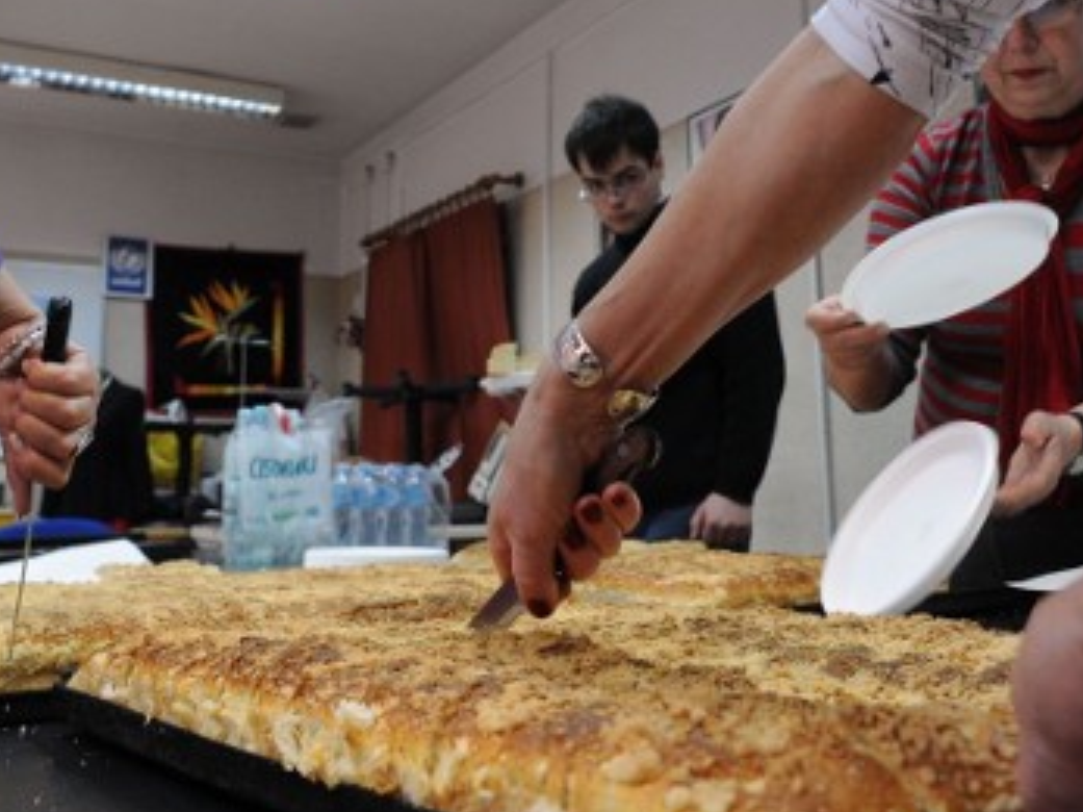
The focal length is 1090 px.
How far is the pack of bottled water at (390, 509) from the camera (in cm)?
243.9
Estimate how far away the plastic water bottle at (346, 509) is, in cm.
239.5
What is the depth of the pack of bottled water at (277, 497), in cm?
195.0
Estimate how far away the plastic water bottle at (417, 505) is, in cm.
248.0
